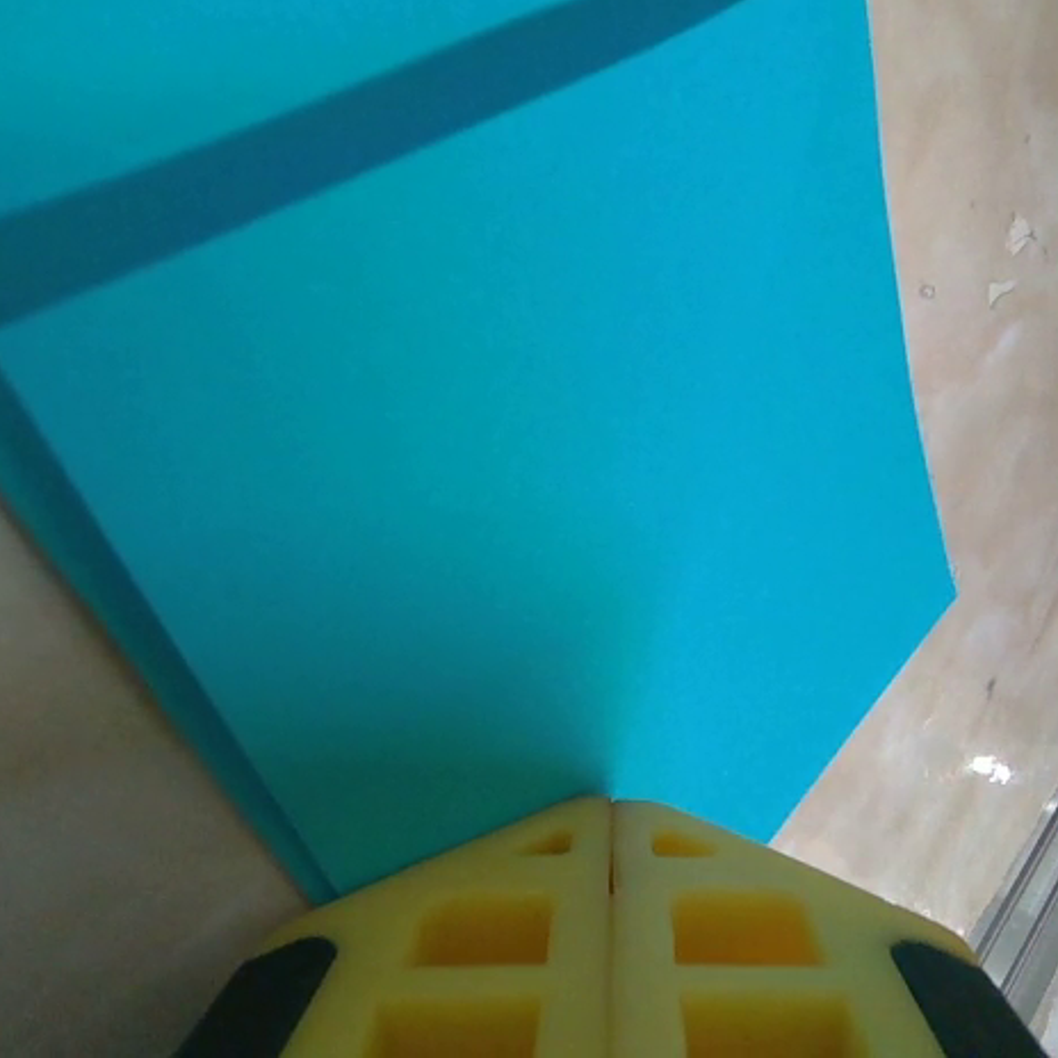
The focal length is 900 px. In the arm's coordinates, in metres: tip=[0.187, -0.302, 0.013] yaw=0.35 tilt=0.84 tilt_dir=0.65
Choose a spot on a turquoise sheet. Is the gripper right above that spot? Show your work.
Turquoise sheet: pixel (413, 329)
Spot straight below the gripper: (610, 845)
Error right in the picture ≈ -0.023 m
Error up in the picture ≈ 0.053 m
Picture right, in the arm's axes = (cos(yaw), sin(yaw)) = (cos(0.35), sin(0.35)) = (0.939, 0.343)
Picture up, in the arm's axes = (-sin(yaw), cos(yaw)) = (-0.343, 0.939)
Move = error right * picture right + error up * picture up = -0.023 * (0.939, 0.343) + 0.053 * (-0.343, 0.939) = (-0.040, 0.042) m
Target = tip + move = (0.187, -0.302) + (-0.040, 0.042) = (0.147, -0.260) m
Distance to move = sqrt((-0.040)^2 + 0.042^2) = 0.058 m
Lined up (within 0.02 m)? 0.058 >= 0.02, so no
